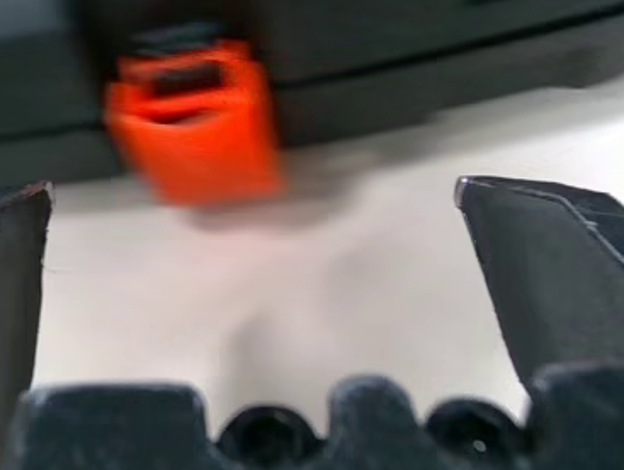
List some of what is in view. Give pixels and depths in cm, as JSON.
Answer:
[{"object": "latch", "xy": [194, 125], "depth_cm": 12.1}]

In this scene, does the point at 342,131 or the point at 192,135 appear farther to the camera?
the point at 342,131

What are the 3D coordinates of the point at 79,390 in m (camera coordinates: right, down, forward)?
(-0.018, 0.012, 0.052)

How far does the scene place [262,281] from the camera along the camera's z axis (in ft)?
0.469

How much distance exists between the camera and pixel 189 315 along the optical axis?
0.459 ft

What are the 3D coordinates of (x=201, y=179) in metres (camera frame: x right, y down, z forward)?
(-0.022, -0.011, 0.133)

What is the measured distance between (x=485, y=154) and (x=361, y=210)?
1.19 inches

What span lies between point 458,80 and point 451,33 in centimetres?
1.4

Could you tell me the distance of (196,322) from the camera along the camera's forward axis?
0.457 ft

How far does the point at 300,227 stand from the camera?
0.490 ft

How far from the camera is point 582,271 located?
0.255 feet

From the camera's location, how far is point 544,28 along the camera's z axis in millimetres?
138

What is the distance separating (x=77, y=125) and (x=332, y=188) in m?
0.058

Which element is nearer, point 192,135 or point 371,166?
point 192,135

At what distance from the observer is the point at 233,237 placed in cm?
14.8

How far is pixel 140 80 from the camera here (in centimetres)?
12.4

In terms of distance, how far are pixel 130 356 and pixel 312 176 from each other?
0.186 ft
